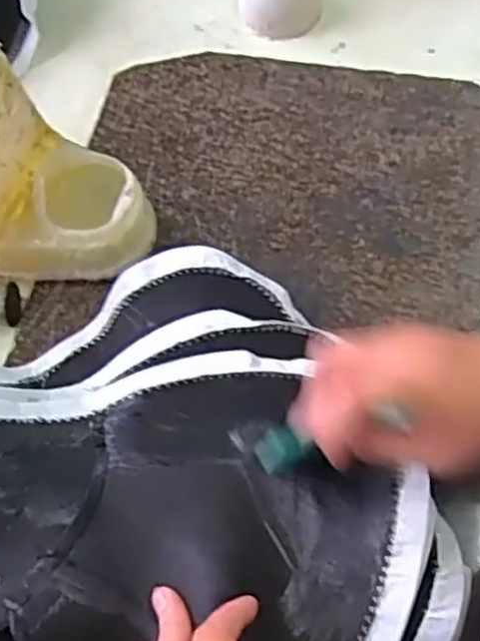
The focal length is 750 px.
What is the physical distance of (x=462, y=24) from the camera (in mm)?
665

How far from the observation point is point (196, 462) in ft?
1.43

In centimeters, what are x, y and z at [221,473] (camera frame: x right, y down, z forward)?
(-1.1, 9.1, 43.5)

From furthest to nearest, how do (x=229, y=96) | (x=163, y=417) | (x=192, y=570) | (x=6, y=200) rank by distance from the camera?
(x=229, y=96)
(x=6, y=200)
(x=163, y=417)
(x=192, y=570)

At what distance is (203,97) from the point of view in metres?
0.61

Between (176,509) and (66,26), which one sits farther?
(66,26)

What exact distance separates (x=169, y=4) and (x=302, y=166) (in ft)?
0.79

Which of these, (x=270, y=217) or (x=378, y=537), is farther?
(x=270, y=217)

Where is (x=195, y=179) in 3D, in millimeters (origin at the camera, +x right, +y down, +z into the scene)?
(-34, -106, 570)

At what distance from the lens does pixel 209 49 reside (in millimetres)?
649

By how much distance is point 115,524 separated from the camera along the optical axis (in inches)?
16.12

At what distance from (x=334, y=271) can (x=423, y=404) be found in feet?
0.62

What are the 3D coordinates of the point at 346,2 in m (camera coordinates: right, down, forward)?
(0.094, -0.279, 0.677)

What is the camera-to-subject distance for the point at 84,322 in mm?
514

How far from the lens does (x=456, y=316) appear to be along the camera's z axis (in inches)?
20.04

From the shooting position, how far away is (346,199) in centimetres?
55.8

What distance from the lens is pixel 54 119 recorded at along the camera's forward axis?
0.64 meters

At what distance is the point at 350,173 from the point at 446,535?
11.07 inches

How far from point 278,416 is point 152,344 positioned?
0.09 meters

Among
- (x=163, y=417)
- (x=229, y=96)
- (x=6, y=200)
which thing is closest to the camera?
(x=163, y=417)

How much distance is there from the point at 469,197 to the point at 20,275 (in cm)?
33.0

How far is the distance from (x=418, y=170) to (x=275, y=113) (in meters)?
0.12

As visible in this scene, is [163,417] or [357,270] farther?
[357,270]
